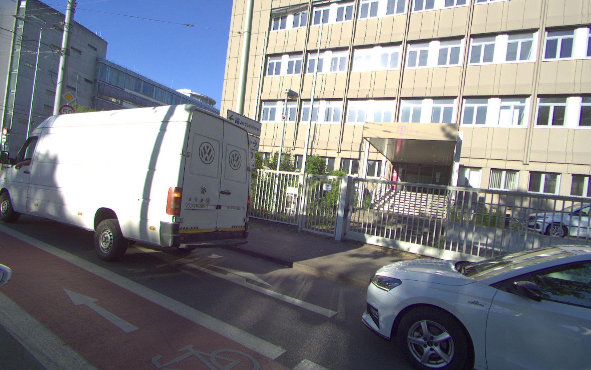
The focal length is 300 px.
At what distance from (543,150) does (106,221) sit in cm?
2642

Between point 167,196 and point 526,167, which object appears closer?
point 167,196

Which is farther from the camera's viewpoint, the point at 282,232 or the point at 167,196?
the point at 282,232

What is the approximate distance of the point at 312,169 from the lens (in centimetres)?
2538

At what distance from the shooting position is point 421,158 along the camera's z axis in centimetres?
2152

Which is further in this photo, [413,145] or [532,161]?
[532,161]

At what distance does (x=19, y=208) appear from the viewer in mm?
6588

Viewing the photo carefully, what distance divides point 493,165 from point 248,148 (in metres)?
22.9

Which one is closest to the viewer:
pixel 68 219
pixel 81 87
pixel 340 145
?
pixel 68 219

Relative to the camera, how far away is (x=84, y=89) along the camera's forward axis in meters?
57.5

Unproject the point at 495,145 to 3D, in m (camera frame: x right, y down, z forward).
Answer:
(14.84, -3.39, 22.68)

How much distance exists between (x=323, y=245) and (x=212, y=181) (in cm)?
467

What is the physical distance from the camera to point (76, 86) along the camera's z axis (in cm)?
5569

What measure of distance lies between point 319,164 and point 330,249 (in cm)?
1789

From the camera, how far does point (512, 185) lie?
885 inches

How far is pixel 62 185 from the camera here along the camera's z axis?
18.9 ft

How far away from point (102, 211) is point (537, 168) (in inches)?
1026

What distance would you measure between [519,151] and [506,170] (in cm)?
155

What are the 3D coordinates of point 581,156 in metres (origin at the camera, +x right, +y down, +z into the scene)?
(19.12, -2.38, 20.37)

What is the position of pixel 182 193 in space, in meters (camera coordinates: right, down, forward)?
(-1.67, 0.01, 4.45)

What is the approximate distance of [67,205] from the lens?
18.5 feet

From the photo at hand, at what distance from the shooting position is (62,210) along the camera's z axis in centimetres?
576

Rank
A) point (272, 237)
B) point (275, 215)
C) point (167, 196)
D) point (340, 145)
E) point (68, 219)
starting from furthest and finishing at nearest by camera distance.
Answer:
point (340, 145) → point (275, 215) → point (272, 237) → point (68, 219) → point (167, 196)
